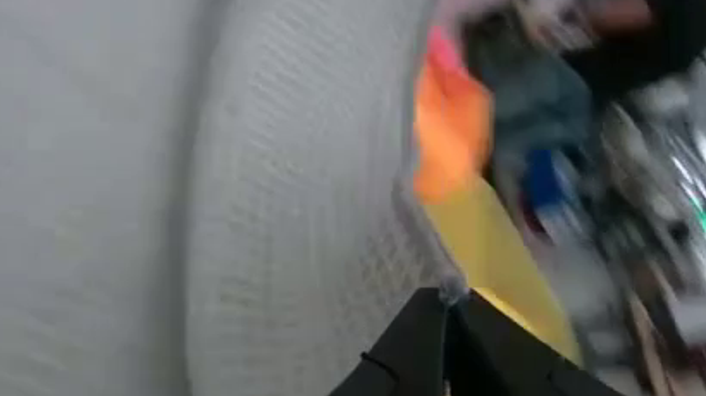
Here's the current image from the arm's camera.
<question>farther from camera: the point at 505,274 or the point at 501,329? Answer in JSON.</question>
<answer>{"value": "point at 505,274"}</answer>
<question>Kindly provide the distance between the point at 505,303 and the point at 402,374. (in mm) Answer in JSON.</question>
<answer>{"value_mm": 301}</answer>
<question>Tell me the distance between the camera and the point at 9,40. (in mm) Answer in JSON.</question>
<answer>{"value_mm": 166}</answer>
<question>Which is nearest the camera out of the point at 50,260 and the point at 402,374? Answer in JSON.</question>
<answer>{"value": "point at 402,374"}</answer>
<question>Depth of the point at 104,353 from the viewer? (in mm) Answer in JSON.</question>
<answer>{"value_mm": 160}</answer>
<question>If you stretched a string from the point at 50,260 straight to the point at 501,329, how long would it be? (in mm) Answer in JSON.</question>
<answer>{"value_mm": 127}</answer>
